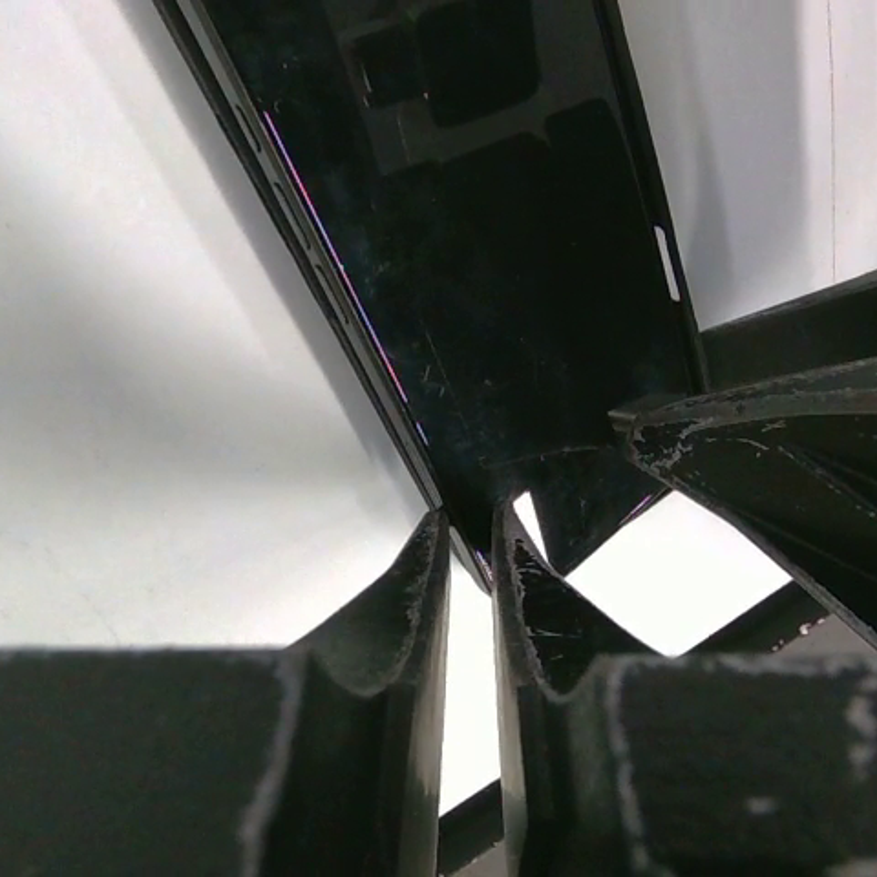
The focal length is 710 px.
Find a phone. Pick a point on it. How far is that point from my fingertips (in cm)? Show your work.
Where the fingertips would meet: pixel (471, 516), depth ≈ 14.9 cm
Phone: pixel (448, 154), depth ≈ 12.7 cm
Ahead = object depth - fingertip depth = 12.7 - 14.9 = -2.2 cm
Right of the fingertips ≈ -0.4 cm
Down from the fingertips ≈ -6.7 cm
Straight-line distance = √(ahead² + right² + down²) = √((-2.2)² + (-0.4)² + (-6.7)²) = 7.1 cm
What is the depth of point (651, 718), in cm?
3.2
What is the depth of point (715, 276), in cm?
18.0
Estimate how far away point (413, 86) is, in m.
0.120
